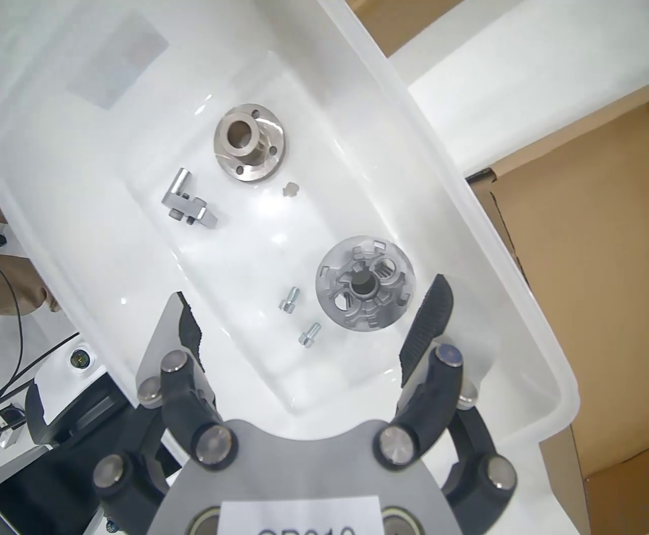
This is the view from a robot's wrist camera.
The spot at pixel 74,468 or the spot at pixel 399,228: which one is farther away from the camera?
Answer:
My answer is the spot at pixel 74,468.
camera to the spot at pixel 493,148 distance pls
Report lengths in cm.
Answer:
The camera is 17.6 cm from the spot at pixel 493,148.
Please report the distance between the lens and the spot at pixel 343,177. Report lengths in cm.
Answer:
I'd say 19.1 cm.
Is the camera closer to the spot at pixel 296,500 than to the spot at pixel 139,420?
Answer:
yes
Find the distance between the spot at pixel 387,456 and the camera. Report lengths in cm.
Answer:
About 5.4 cm from the camera.
